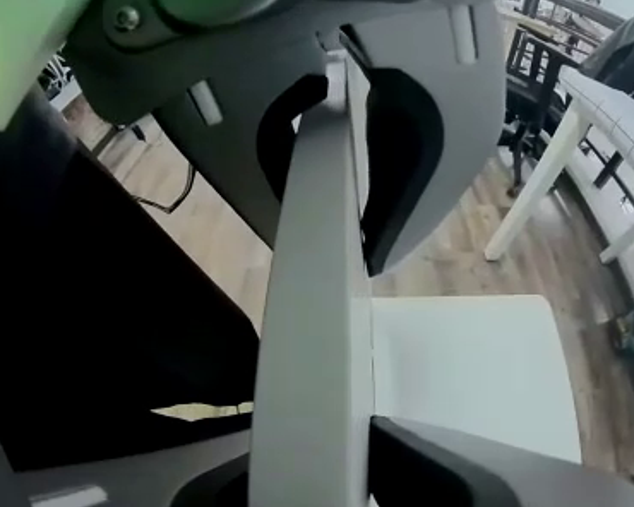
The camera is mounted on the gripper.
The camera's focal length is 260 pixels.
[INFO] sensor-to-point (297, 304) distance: 2.3 inches
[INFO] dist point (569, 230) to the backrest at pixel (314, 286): 61.4 inches
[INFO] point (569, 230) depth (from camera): 37.8 inches
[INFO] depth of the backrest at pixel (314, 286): 2.3 inches
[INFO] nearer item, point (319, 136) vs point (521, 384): point (319, 136)
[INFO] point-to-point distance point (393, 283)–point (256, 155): 36.3 inches
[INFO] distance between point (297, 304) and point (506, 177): 63.1 inches
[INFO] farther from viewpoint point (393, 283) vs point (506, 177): point (506, 177)
